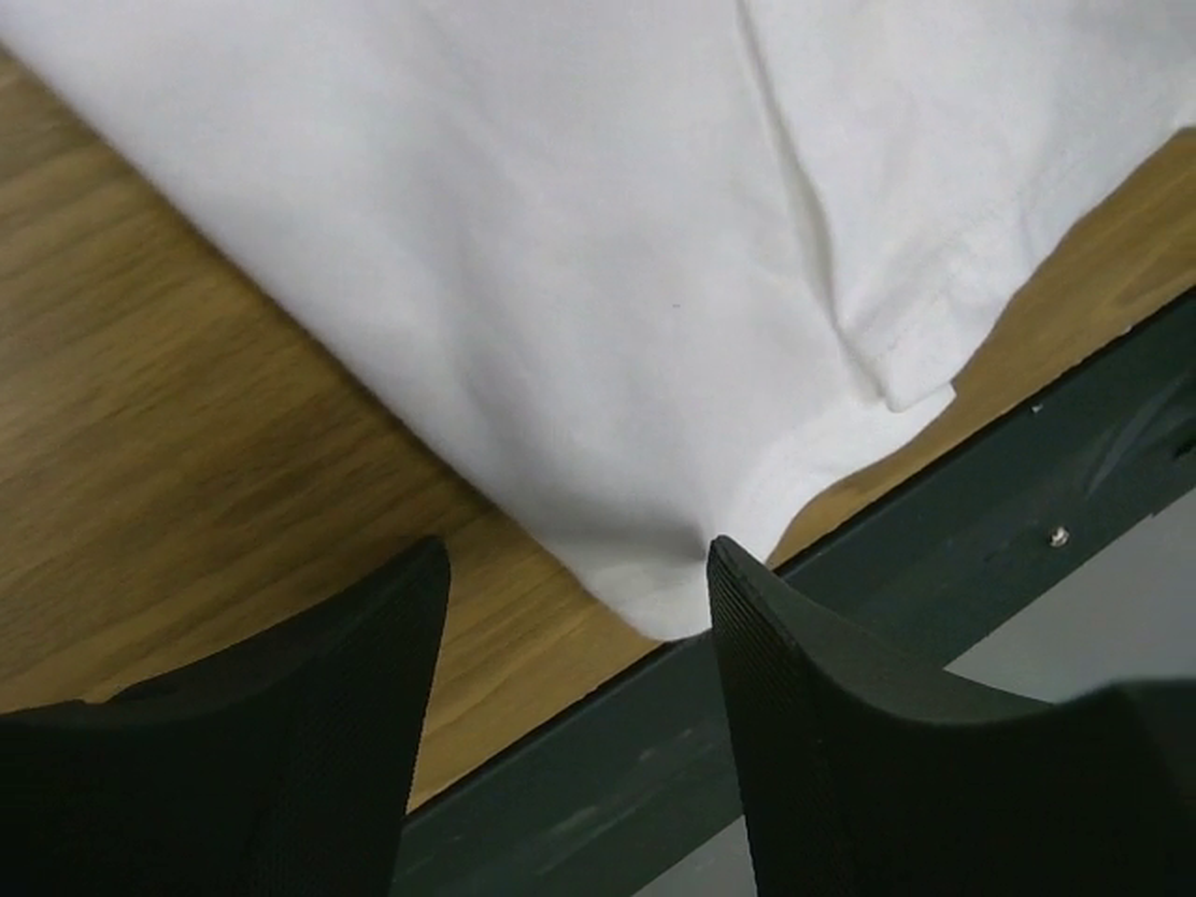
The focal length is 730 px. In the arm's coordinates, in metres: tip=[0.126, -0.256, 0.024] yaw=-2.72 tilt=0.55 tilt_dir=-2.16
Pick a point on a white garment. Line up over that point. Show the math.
White garment: at (666, 260)
Spot straight below the gripper: (565, 541)
Error right in the picture ≈ 0.022 m
Error up in the picture ≈ 0.056 m
Picture right, in the arm's axes = (cos(yaw), sin(yaw)) = (cos(-2.72), sin(-2.72)) = (-0.912, -0.409)
Picture up, in the arm's axes = (-sin(yaw), cos(yaw)) = (0.409, -0.912)
Move = error right × picture right + error up × picture up = 0.022 × (-0.912, -0.409) + 0.056 × (0.409, -0.912) = (0.003, -0.060) m
Goal = tip + move = (0.126, -0.256) + (0.003, -0.060) = (0.129, -0.316) m
Length of the move = √(0.003² + (-0.060)²) = 0.060 m
Lined up before moving (within 0.02 m)? 0.060 ≥ 0.02, so no
